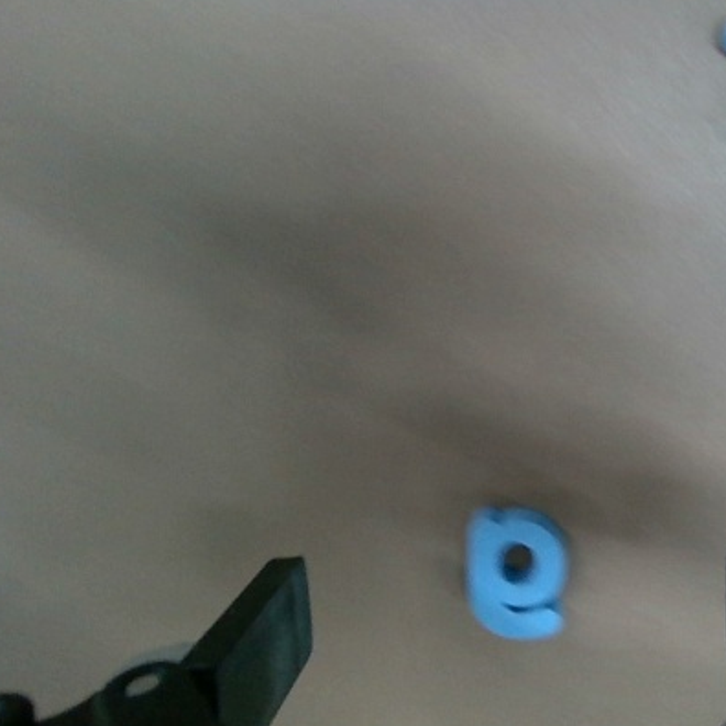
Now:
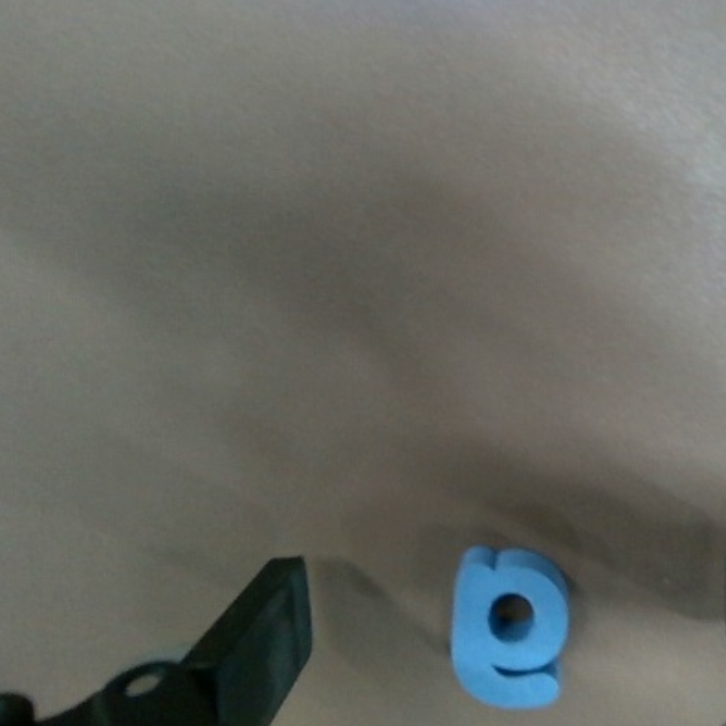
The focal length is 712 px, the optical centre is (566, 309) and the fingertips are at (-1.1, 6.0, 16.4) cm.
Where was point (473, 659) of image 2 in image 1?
[486, 597]
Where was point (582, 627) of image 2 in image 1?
[578, 571]
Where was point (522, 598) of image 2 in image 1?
[526, 547]
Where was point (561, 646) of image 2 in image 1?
[562, 587]
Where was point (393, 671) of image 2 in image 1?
[419, 611]
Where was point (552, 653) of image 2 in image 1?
[554, 593]
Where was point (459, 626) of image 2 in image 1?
[471, 570]
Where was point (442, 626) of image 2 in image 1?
[459, 572]
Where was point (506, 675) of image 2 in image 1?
[515, 611]
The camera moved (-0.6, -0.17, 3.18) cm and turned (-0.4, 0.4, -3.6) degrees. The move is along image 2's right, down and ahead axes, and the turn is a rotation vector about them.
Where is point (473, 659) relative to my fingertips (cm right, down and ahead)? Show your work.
In image 1: (486, 597)
Lens distortion: small
Corrected for the turn = (486, 597) rotated by (0.4, -0.4, 3.6) degrees = (463, 586)
Disparity in y = 586 - 659 = -73 px
Pixels from centre = 586 - 309 = 277 px
Depth = (focal length × move down - pixels from centre × move ahead) / disparity = (712 × (-0.17) - 277 × 3.18) / (-73) = (-121.04 - 880.86) / (-73) = -1001.9 / (-73) = 13.7 cm
Right of the camera = (x - centre x) × depth / focal length = (473 - 566) × 13.7 / 712 = -1.8 cm
Down from the camera = (y - centre y) × depth / focal length = (659 - 309) × 13.7 / 712 = 6.7 cm
Offset = (right, down, depth) - fingertips = (-1.8, 6.7, 13.7) - (-1.1, 6.0, 16.4) = (-0.7, 0.7, -2.7) cm
Would the fingertips close on that exact spot? maybe
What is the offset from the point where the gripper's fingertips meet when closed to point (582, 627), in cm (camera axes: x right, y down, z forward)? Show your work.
In image 1: (578, 571)
Lens distortion: small
Corrected for the turn = (578, 571) rotated by (0.4, -0.4, 3.6) degrees = (557, 565)
Disparity in y = 565 - 627 = -62 px
Pixels from centre = 565 - 309 = 256 px
Depth = (focal length × move down - pixels from centre × move ahead) / disparity = (712 × (-0.17) - 256 × 3.18) / (-62) = (-121.04 - 814.08) / (-62) = -935.12 / (-62) = 15.1 cm
Right of the camera = (x - centre x) × depth / focal length = (582 - 566) × 15.1 / 712 = 0.3 cm
Down from the camera = (y - centre y) × depth / focal length = (627 - 309) × 15.1 / 712 = 6.7 cm
Offset = (right, down, depth) - fingertips = (0.3, 6.7, 15.1) - (-1.1, 6.0, 16.4) = (1.4, 0.7, -1.3) cm
Would the fingertips close on that exact spot? yes
